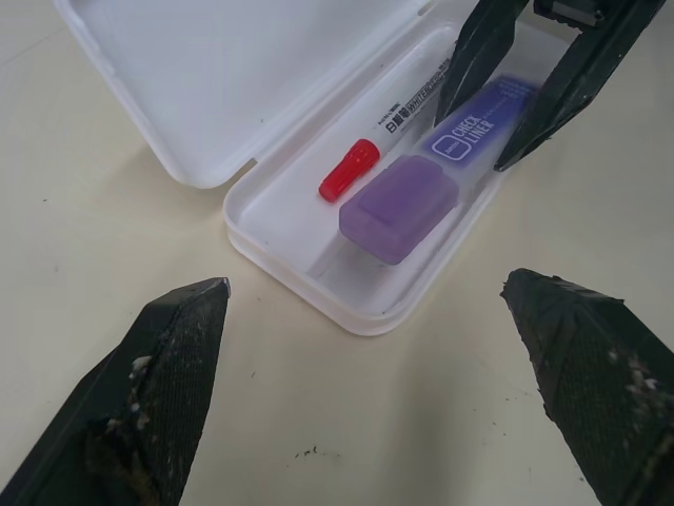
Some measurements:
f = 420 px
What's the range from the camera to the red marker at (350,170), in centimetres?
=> Somewhere near 18.7 cm.
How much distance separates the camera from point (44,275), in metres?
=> Roughly 0.172 m from the viewpoint.
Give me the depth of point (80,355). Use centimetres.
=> Point (80,355) sits about 15.7 cm away.
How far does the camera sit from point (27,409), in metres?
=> Point (27,409) sits about 0.148 m away.
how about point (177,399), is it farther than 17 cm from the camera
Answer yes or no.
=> no
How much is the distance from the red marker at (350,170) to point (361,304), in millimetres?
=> Around 62 mm.
